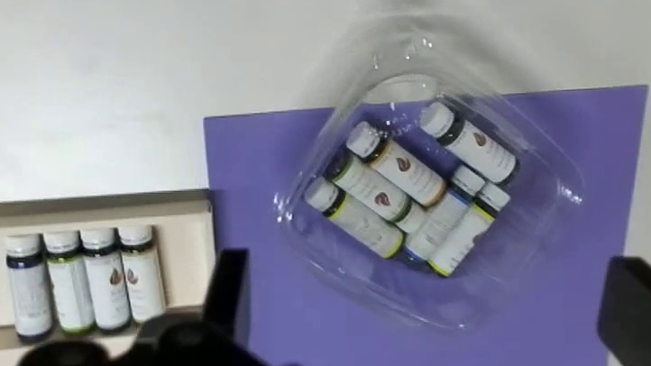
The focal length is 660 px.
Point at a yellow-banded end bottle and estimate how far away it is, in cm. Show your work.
Location: (377, 233)
Edges: (308, 186), (399, 249)
Apparent span = sqrt((399 - 308)^2 + (249 - 186)^2) = 111 px
True span: about 8.4 cm
Depth = focal length * true span / apparent span = 660 * 8.4 / 111 = 49.9 cm
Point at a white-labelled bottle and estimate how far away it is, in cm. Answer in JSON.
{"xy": [100, 238], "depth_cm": 45.5}
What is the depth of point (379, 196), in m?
0.472
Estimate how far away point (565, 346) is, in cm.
57.5
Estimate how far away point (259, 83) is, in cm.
45.4
